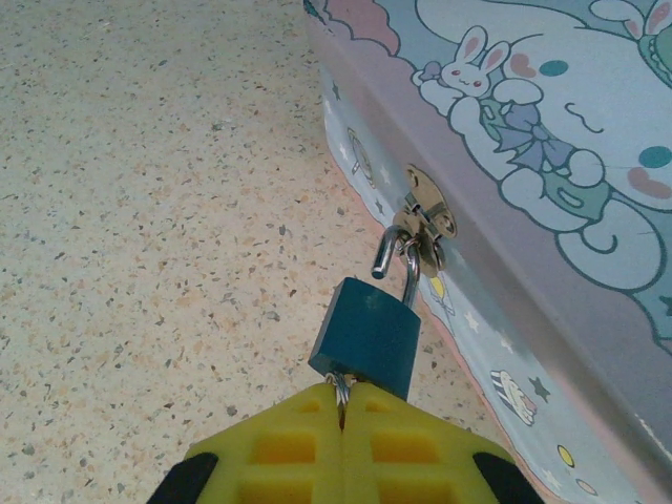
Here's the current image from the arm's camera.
Q: So how far away from us is the pale blue cartoon tin box at pixel (546, 159) in this picture?
A: approx. 3.7 inches
Q: camera to the padlock distance pls
A: approx. 3.8 inches
Q: Judge whether the spot at (261, 59) lies more than 6 inches away from the camera. Reply YES or NO.
A: YES
Q: What is the distance between the camera and the hasp?
A: approx. 4.2 inches
